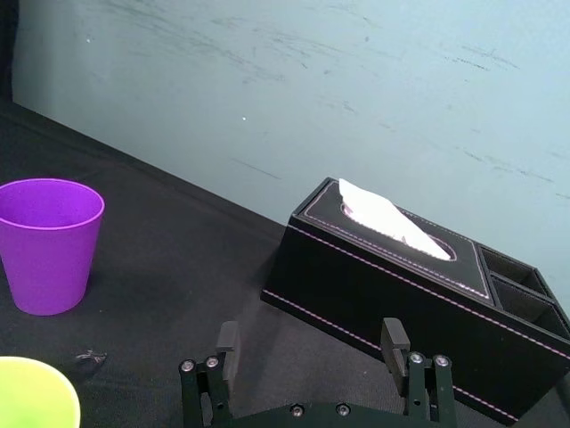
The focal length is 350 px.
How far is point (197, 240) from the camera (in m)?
0.38
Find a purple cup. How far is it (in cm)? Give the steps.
Location: (50, 216)
Opposite edges: (52, 178), (52, 314)
Span in pixels = 314 - 178 = 136 px
Physical span ≈ 9.7 cm
Distance = focal length * physical span / span in pixels = 350 * 9.7 / 136 = 25.0 cm
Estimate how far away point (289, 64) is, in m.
0.63
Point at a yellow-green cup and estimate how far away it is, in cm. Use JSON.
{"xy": [38, 397], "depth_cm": 14.0}
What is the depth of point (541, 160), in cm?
56.0
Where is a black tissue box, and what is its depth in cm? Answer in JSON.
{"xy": [479, 308], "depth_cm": 26.0}
